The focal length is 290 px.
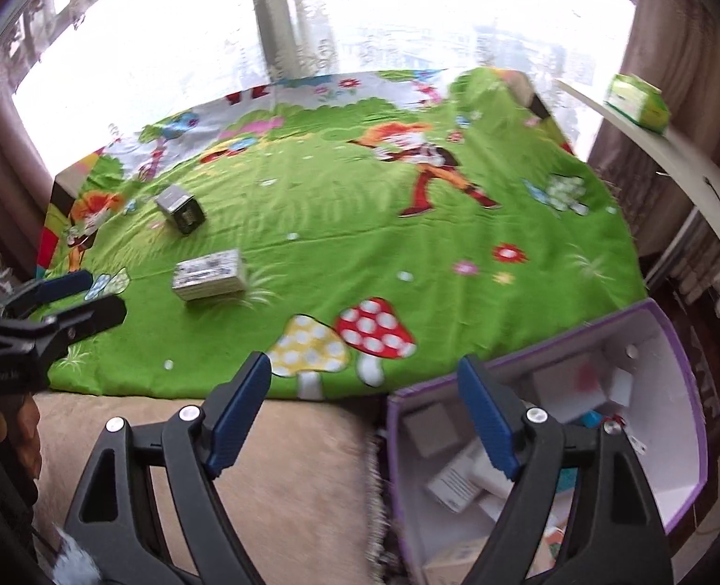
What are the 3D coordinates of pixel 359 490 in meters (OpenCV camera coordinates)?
(-0.001, 0.129, 0.157)

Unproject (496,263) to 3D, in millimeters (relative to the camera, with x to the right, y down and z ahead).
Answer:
(125, -26, 245)

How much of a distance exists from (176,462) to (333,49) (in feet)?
2.313

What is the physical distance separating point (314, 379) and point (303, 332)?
43 mm

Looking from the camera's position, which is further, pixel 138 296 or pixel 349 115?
pixel 349 115

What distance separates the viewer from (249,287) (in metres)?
0.257

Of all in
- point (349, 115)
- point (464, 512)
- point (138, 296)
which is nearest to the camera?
point (464, 512)

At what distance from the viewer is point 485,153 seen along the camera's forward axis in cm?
32.8

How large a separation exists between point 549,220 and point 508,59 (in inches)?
19.47

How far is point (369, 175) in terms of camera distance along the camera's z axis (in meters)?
0.342

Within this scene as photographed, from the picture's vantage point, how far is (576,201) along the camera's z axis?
0.266m

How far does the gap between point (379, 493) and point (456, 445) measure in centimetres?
9.0

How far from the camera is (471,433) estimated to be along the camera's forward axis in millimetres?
236

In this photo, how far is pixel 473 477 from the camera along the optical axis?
7.57 inches

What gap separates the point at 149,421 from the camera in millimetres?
151

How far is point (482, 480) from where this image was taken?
18.3cm

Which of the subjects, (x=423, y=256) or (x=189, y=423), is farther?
(x=423, y=256)

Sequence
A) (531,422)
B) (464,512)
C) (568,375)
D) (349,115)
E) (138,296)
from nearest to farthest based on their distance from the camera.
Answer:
(531,422)
(464,512)
(568,375)
(138,296)
(349,115)

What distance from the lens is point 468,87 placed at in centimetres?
38.9

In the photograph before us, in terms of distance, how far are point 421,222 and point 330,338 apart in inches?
5.92

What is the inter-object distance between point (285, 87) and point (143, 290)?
0.516 meters

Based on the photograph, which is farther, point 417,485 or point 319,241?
point 319,241

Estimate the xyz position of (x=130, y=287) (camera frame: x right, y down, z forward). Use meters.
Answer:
(-0.282, -0.002, 0.274)
